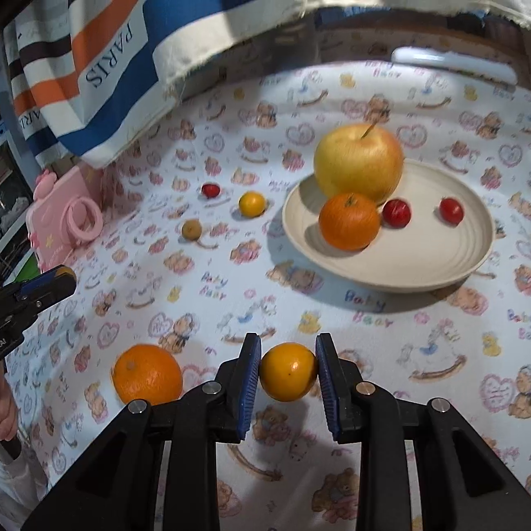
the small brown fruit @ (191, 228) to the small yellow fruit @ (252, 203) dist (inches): 2.9
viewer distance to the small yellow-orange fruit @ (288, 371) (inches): 4.1
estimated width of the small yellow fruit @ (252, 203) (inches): 1.2
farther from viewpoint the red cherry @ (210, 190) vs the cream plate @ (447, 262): red cherry
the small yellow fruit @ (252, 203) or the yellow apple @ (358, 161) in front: yellow apple
